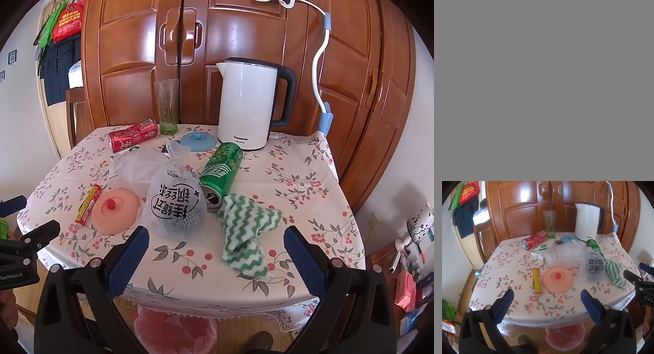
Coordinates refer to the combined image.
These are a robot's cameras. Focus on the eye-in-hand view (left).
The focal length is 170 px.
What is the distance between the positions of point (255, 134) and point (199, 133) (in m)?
0.158

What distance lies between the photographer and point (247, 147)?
0.412 m

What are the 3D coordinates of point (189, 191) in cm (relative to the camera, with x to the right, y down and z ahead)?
(-3.2, 1.3, 21.0)

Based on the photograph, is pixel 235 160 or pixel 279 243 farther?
pixel 235 160

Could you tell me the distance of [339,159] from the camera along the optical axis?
0.616 metres

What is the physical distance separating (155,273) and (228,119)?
0.366 metres

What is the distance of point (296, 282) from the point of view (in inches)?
7.03

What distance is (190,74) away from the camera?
0.439m

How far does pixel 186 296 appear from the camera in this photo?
168 millimetres

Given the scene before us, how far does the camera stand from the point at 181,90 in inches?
18.62

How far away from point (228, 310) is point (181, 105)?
55.3cm

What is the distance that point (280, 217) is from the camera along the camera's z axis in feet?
0.695

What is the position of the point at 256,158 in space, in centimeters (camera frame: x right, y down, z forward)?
(10.2, -5.7, 40.2)

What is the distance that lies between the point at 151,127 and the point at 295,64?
0.493 metres

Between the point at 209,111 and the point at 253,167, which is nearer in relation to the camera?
the point at 253,167

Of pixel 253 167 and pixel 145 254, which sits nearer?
pixel 145 254

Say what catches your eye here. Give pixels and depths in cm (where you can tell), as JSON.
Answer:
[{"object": "steel scrubber", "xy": [176, 206], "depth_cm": 20.4}, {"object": "yellow-red wrapper tube", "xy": [88, 204], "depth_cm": 24.2}, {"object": "blue lid", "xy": [197, 141], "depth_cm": 42.7}, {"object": "green can", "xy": [221, 173], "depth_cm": 26.0}, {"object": "glass", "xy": [166, 106]}, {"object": "crumpled clear bag", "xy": [138, 166]}]

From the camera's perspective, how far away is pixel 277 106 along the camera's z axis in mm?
485
